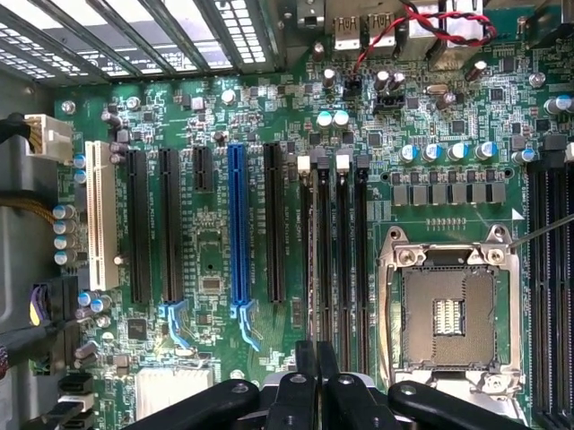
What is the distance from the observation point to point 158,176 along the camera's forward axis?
21.2cm

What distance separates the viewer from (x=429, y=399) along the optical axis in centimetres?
8.9

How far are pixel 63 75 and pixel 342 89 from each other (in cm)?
16.0

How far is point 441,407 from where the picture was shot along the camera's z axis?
0.086 metres

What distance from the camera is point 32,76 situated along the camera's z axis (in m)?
0.200

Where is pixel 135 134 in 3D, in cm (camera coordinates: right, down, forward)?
(-9.1, -5.1, 21.2)

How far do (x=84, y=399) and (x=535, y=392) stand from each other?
0.260 meters

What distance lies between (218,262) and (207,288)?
1.7 centimetres

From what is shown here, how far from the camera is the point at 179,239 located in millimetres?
210

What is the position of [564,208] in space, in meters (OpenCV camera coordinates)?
(0.149, -0.006, 0.187)

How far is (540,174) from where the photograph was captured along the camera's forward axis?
0.616 feet

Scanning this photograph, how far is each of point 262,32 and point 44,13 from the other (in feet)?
0.293

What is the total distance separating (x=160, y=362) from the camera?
0.214 meters

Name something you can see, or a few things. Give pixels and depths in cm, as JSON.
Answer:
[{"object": "bare CPU socket", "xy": [448, 313], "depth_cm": 19.7}]

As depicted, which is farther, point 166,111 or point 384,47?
point 166,111

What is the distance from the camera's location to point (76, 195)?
0.214m

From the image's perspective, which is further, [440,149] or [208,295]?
[208,295]

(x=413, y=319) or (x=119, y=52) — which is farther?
(x=413, y=319)
